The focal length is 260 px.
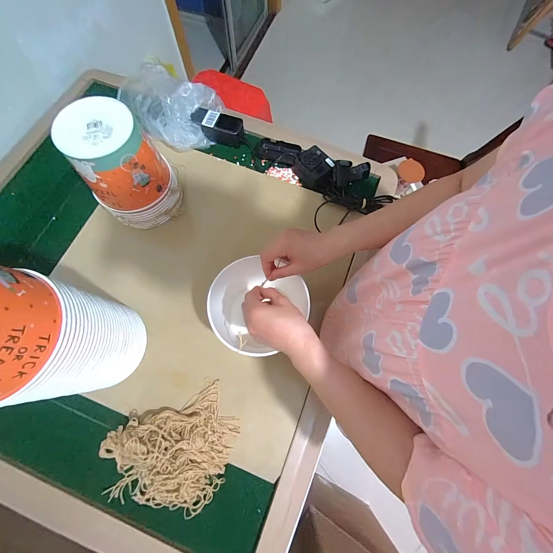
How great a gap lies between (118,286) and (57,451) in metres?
0.31

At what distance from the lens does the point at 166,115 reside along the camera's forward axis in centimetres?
65.6

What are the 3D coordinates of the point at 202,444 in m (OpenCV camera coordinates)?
(-0.130, 0.294, 0.461)

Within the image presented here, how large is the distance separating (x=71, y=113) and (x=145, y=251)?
270mm

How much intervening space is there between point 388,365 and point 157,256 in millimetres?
525

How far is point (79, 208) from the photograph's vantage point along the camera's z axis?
681 mm

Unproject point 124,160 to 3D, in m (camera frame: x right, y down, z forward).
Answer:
(-0.259, -0.198, 0.446)

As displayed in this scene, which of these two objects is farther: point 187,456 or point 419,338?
point 187,456

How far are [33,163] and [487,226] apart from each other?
3.073 ft

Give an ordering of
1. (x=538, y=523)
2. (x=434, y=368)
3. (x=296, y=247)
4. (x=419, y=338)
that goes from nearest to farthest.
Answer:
(x=538, y=523) < (x=434, y=368) < (x=419, y=338) < (x=296, y=247)

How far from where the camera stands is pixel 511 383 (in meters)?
0.17

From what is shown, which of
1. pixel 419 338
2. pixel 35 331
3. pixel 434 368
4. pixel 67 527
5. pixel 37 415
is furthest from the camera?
pixel 37 415

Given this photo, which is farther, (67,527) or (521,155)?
(67,527)

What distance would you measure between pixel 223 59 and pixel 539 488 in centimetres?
285.5

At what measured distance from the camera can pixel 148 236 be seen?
601 mm

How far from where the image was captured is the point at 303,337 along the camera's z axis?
33.8 cm

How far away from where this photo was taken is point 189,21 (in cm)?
200.0

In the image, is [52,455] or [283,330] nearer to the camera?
[283,330]

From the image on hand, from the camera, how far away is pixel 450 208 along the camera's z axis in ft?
0.90

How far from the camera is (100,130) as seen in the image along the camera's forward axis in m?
0.45

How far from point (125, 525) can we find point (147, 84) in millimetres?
930

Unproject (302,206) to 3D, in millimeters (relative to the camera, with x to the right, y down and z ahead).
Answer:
(64, -170, 642)

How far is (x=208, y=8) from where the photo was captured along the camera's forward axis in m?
2.06
